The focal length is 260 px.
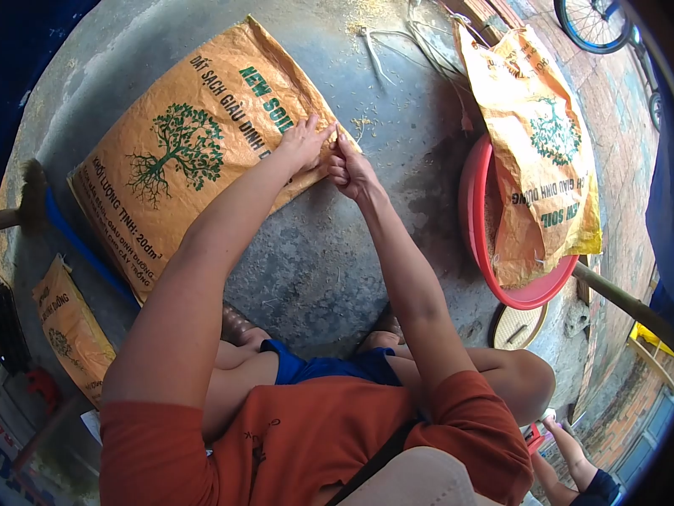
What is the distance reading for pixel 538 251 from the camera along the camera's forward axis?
44.2 centimetres

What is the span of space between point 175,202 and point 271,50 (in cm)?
35.5

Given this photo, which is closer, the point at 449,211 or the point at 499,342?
the point at 449,211

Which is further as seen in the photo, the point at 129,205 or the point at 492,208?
the point at 492,208

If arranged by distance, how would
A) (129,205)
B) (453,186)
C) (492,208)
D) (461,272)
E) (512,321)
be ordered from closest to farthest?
(129,205) → (492,208) → (453,186) → (461,272) → (512,321)

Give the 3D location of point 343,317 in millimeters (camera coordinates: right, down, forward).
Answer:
(16, 146, 574)

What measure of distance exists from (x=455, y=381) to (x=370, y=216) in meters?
0.27

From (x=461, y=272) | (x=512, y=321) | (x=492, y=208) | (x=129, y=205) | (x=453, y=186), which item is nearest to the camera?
(x=129, y=205)

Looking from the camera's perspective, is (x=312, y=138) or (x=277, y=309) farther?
(x=277, y=309)

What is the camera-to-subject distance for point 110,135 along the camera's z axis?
33.2 centimetres

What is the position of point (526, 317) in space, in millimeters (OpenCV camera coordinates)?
(637, 208, 670)

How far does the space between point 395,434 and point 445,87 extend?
2.161 ft

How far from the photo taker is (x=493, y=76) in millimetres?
352

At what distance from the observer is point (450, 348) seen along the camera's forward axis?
0.868ft

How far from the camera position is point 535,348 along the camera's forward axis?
74.1 cm

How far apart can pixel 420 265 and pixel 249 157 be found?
349 millimetres

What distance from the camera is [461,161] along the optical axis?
52.1 cm

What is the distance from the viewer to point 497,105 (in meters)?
0.36

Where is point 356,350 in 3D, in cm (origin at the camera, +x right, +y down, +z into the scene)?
(5.0, 23.4, 59.6)

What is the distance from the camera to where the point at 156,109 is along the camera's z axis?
13.80 inches

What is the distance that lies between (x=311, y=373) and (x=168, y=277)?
11.00 inches

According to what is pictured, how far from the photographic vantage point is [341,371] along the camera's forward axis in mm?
368

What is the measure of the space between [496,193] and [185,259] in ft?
1.84
